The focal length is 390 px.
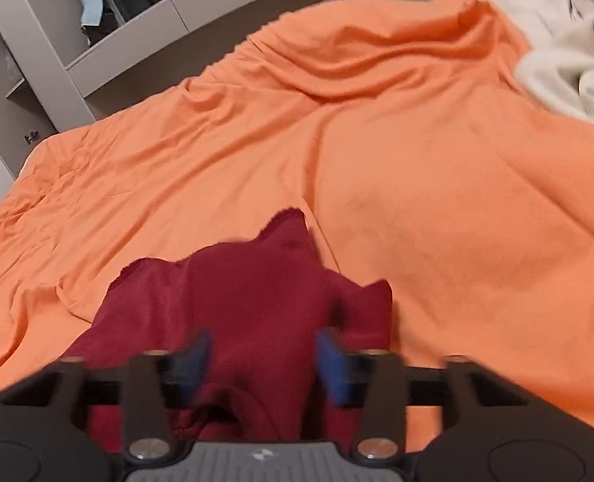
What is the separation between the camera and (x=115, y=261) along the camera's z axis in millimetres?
487

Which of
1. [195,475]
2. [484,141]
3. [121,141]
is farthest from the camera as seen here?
[121,141]

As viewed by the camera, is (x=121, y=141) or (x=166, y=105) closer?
(x=166, y=105)

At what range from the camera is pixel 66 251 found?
603 millimetres

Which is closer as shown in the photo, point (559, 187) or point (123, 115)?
point (559, 187)

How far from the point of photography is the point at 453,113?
1.222 ft

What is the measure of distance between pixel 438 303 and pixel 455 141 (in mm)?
146

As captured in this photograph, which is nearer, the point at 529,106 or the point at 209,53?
the point at 529,106

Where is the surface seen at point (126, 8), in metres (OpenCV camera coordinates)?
(-1.086, -1.543, 2.032)

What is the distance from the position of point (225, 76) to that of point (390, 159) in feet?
1.923

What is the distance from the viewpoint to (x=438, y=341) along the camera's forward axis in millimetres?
210

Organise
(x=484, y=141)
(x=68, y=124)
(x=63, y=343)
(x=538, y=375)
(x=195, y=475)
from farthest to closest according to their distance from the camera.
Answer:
(x=68, y=124), (x=63, y=343), (x=484, y=141), (x=538, y=375), (x=195, y=475)

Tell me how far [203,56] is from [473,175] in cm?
180.0

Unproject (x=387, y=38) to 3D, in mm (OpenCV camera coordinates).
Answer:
(159, -342, 584)

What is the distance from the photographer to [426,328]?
0.224 m

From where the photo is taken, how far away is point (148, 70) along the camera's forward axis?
1.780 m

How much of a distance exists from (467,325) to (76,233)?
2.245 feet

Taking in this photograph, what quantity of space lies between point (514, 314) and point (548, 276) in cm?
3.2

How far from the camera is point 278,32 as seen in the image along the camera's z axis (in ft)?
2.330

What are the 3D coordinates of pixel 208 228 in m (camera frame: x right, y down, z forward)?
(-0.101, -0.015, 0.435)

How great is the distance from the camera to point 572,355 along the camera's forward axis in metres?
0.155

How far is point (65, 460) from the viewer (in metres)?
0.046

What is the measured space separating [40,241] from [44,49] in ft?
4.732
